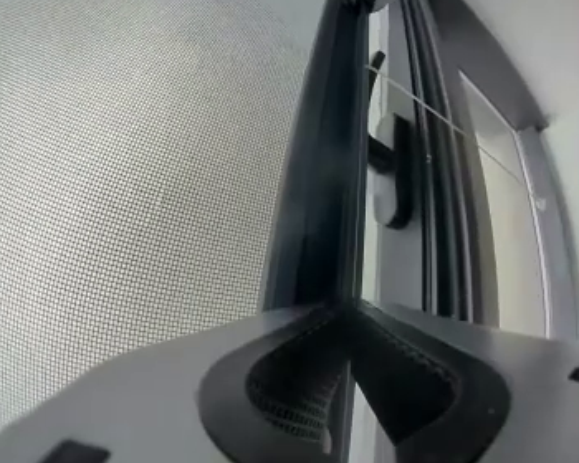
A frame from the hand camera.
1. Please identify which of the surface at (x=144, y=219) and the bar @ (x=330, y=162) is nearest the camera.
I'd say the bar @ (x=330, y=162).
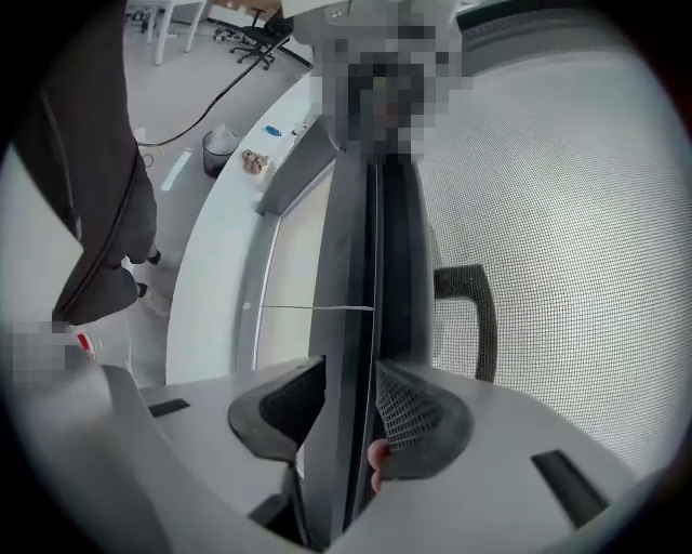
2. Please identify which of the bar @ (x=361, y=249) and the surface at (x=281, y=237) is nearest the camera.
I'd say the bar @ (x=361, y=249).
